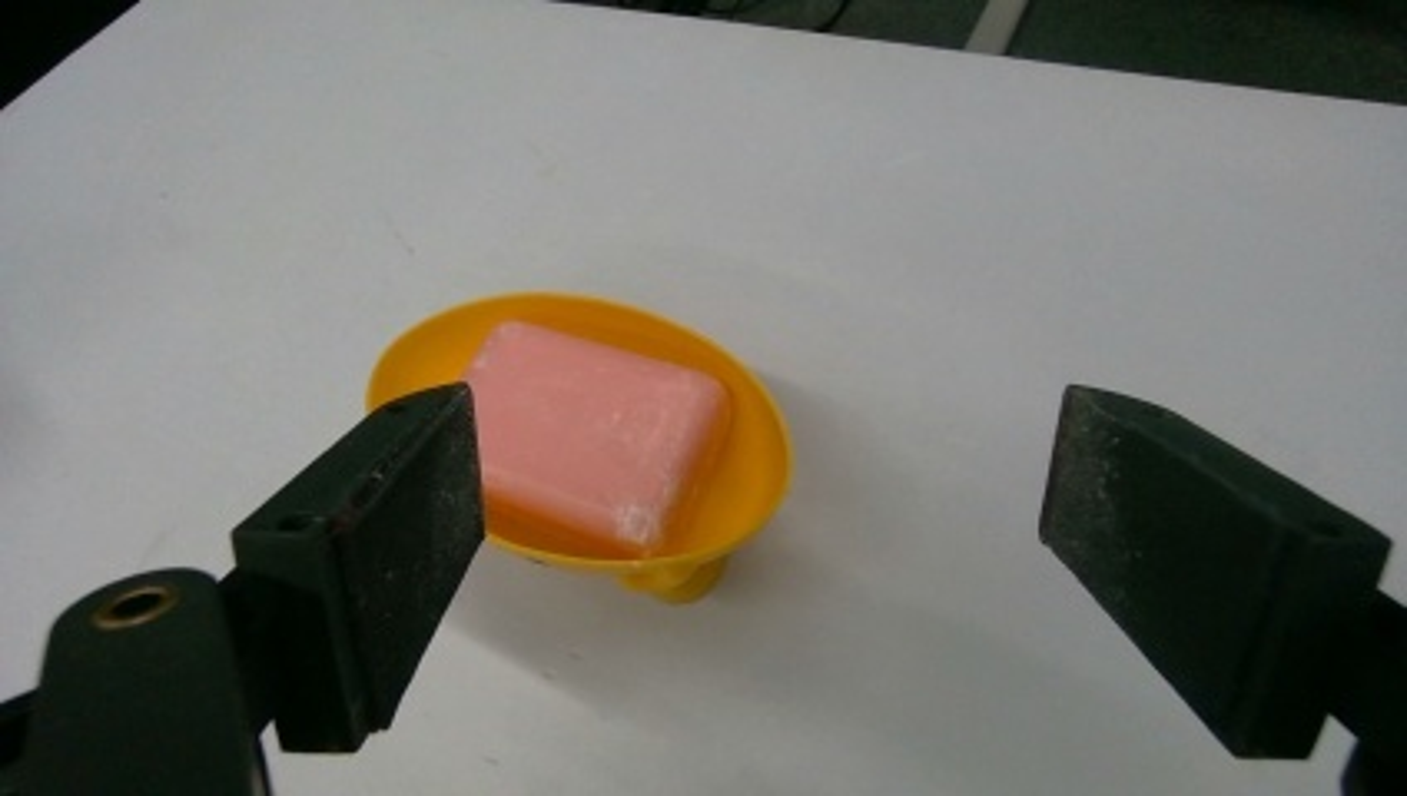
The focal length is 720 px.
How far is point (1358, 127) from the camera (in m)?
0.278
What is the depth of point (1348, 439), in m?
0.217
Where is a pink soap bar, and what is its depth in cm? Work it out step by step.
Position in the image: (602, 419)
Opposite edges: (555, 531), (610, 346)
Apparent size = √((610 - 555)² + (531 - 346)²) = 193 px
True size ≈ 5.3 cm
Depth = focal length · true size / apparent size = 720 · 5.3 / 193 = 19.8 cm
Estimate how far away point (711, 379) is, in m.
0.197
